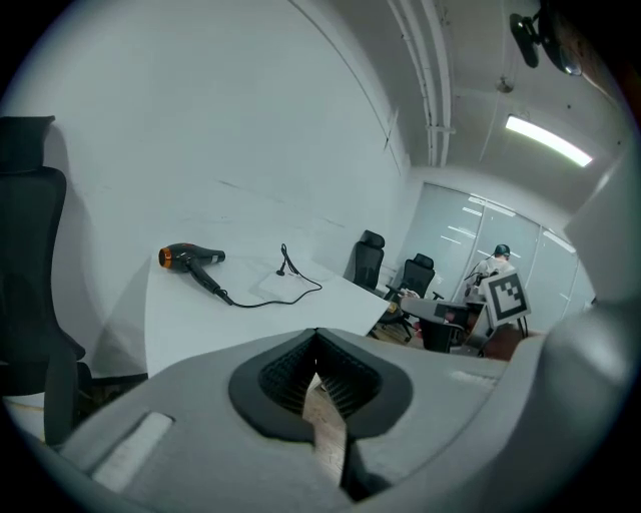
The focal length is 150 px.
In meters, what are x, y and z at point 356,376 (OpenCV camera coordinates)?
(0.019, 0.062, 0.064)

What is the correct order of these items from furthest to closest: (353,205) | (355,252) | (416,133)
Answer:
1. (416,133)
2. (355,252)
3. (353,205)

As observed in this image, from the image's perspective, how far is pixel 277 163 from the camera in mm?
632

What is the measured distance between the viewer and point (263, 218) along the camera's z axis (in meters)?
0.70

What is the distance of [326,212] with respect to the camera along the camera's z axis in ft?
3.40

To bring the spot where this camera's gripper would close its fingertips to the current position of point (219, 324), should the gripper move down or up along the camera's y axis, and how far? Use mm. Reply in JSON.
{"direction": "down", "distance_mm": 97}

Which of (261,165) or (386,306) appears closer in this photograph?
(261,165)

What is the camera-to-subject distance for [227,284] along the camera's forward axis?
432mm

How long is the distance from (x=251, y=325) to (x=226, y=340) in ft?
0.24

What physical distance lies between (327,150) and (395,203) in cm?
180.1

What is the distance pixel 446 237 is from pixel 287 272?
268.5 cm

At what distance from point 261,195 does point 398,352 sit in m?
0.73

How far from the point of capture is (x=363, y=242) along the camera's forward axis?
166.5 centimetres

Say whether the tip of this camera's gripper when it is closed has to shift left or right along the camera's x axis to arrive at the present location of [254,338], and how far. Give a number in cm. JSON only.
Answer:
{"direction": "left", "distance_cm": 14.7}

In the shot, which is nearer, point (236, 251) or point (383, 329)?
point (236, 251)

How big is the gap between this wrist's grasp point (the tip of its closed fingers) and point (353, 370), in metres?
0.04

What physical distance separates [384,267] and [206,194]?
8.573 feet

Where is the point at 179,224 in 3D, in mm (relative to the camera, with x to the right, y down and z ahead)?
(-506, -111, 426)

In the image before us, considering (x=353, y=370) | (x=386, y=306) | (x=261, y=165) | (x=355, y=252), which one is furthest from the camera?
(x=355, y=252)

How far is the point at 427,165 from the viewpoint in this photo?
219.7 centimetres

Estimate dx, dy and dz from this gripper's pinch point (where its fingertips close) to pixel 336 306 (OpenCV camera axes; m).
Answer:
(0.054, 0.137, 0.438)

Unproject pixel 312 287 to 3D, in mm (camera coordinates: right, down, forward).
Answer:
(-28, 137, 642)

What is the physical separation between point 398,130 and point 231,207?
85.15 inches

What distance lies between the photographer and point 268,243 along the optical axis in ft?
2.52

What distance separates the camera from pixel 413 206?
2.35m

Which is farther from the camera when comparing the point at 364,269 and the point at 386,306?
the point at 364,269

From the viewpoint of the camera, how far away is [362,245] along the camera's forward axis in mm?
1632
